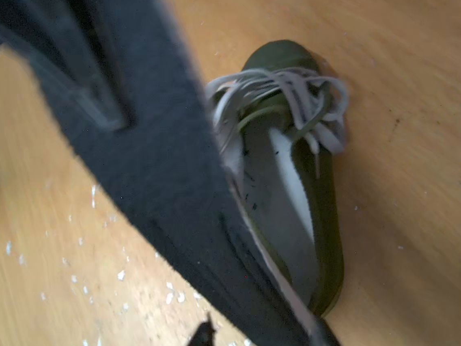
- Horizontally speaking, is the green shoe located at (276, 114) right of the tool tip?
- yes
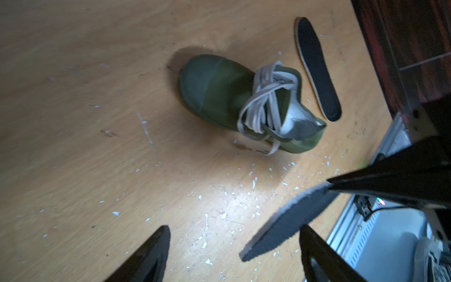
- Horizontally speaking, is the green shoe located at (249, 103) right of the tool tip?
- yes
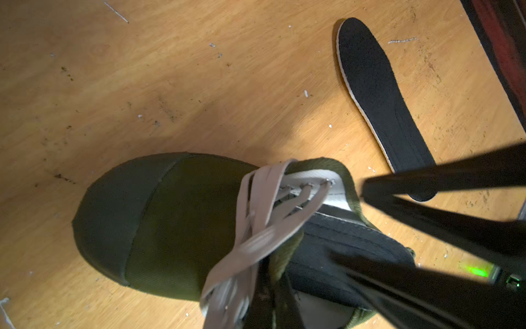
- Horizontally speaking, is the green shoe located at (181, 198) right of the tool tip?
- no
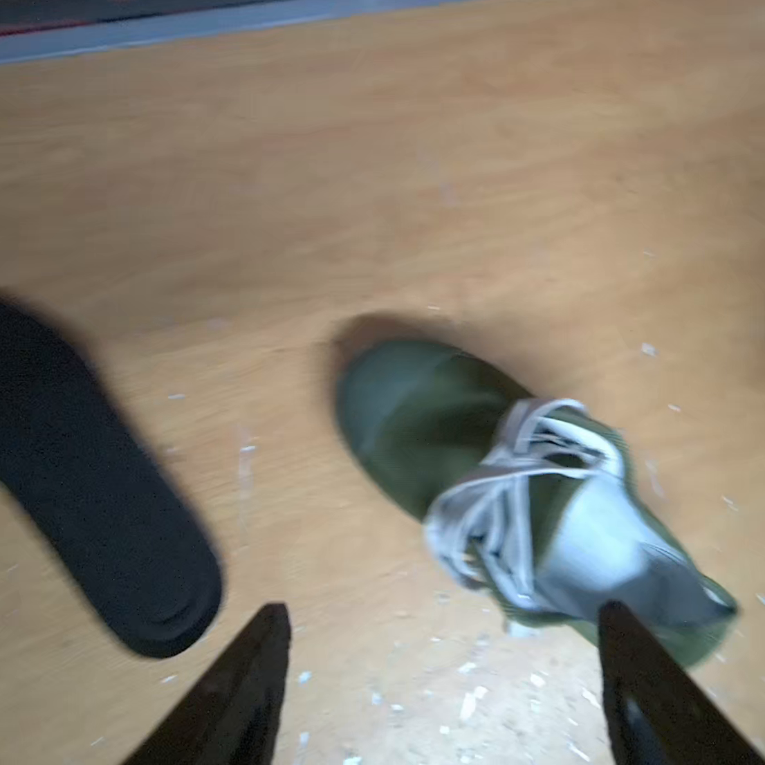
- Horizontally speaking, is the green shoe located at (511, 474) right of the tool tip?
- yes
